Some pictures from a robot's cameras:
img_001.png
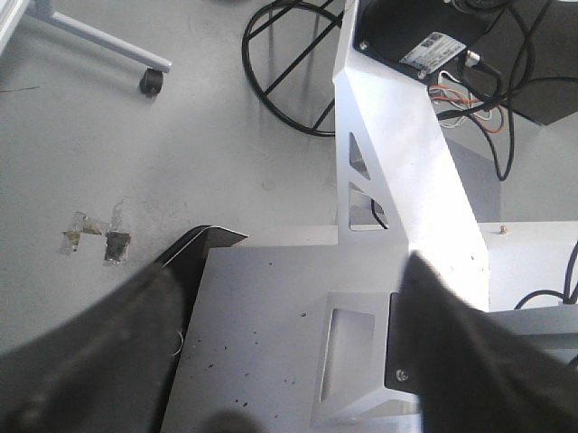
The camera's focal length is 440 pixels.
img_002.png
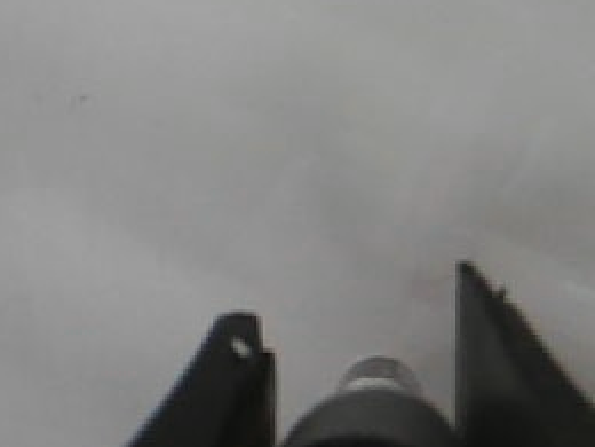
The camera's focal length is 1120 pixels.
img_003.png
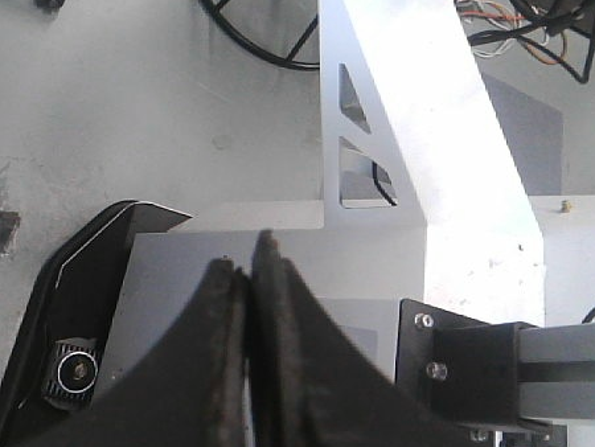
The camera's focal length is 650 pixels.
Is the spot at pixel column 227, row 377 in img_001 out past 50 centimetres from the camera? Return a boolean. True
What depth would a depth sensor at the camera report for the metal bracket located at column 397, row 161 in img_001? 49.0 centimetres
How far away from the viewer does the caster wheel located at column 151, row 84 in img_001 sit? 114.8 centimetres
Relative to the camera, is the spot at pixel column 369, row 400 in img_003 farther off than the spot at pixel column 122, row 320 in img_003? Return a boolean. False
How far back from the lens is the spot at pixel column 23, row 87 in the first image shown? 104.7 centimetres
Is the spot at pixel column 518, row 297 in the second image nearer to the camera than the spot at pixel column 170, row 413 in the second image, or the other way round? The spot at pixel column 170, row 413 in the second image
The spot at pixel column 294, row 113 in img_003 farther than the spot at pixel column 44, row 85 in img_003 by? 27.6 centimetres
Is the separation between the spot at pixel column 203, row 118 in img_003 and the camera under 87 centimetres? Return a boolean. False
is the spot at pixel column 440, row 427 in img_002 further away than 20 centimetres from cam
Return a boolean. False
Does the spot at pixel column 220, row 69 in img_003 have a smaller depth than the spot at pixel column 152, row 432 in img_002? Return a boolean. False
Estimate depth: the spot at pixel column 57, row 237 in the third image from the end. 97.7 centimetres
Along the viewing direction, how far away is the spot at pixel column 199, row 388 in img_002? 9.4 centimetres
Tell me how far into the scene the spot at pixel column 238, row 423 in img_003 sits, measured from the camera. 8.3 centimetres
